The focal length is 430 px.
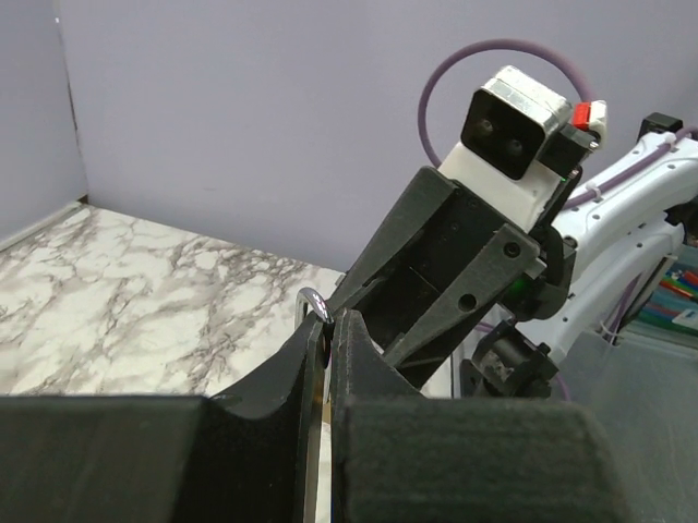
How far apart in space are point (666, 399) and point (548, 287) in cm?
52.2

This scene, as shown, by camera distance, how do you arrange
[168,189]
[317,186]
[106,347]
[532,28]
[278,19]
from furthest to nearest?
[168,189], [317,186], [278,19], [532,28], [106,347]

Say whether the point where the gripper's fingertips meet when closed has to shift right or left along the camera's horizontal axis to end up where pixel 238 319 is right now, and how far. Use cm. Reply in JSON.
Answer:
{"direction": "left", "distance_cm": 16.2}

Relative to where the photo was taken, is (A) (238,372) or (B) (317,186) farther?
(B) (317,186)

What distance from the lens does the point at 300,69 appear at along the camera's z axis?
660 mm

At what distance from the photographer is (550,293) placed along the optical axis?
32.8 cm

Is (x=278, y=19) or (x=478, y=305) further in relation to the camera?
(x=278, y=19)

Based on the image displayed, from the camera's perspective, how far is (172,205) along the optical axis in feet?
2.733

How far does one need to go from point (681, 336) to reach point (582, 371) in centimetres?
31.0

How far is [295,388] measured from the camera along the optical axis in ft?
0.262

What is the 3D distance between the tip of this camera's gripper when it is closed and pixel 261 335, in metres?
0.488

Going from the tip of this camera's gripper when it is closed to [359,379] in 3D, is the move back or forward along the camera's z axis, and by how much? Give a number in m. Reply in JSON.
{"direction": "back", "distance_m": 0.065}

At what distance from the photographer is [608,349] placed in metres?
0.741

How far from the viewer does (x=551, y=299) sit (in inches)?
13.07

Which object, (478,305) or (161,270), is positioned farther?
(161,270)

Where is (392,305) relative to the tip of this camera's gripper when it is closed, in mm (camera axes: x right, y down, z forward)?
(29, 3, 93)

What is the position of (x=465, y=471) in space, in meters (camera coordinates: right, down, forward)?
(0.008, 0.014, 0.030)

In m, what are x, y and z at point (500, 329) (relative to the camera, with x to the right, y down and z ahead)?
(0.170, 0.072, 0.493)

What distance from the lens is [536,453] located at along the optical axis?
30 mm

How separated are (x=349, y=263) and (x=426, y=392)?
32.2 centimetres

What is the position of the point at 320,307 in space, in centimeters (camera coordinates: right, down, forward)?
(-1.1, 1.3, 13.9)

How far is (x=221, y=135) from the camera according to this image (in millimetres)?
741

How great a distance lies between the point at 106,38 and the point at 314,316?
0.783m

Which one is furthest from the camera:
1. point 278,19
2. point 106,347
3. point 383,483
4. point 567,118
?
point 278,19

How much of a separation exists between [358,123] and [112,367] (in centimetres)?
49.5

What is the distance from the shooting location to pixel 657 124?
41.4cm

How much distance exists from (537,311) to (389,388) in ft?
0.947
